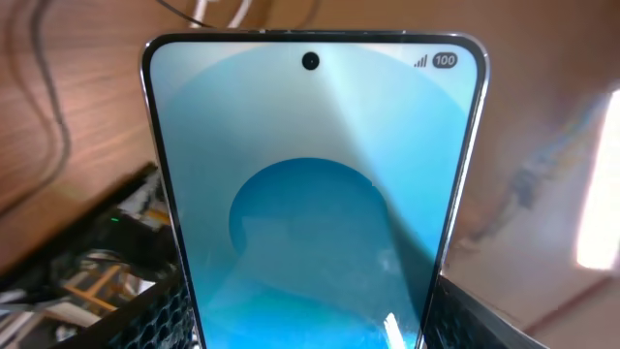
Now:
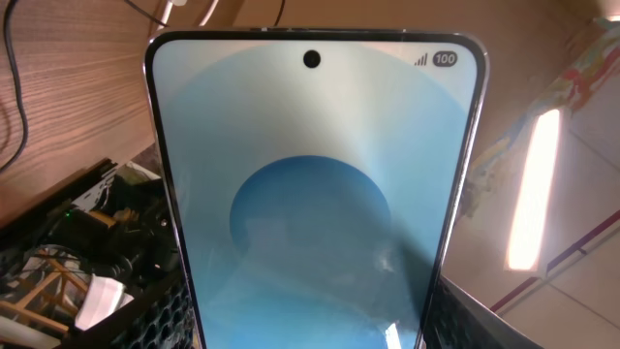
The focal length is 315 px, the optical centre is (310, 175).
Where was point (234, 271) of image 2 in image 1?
moved
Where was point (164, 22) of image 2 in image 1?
[200, 22]
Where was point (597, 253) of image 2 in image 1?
out of view
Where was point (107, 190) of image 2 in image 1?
[152, 193]
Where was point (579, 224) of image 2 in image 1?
out of view
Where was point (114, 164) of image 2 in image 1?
[156, 167]
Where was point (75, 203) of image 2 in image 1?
[121, 207]
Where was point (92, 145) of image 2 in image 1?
[135, 151]
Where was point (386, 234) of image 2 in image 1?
moved
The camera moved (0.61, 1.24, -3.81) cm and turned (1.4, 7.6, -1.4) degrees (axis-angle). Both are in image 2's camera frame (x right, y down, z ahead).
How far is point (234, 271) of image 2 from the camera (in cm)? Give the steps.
Match in image 1: it moved, so can't triangulate
Depth by eye ≈ 8.4 cm
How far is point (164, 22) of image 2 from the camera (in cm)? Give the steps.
Match in image 1: (200, 22)
Lens distortion: small
Without the rotation = (200, 22) rotated by (-1.4, -7.6, 1.4) degrees = (156, 20)
Shift in x = 156 − 164 = -8 px, too small to triangulate
Depth by eye ≈ 46.5 cm
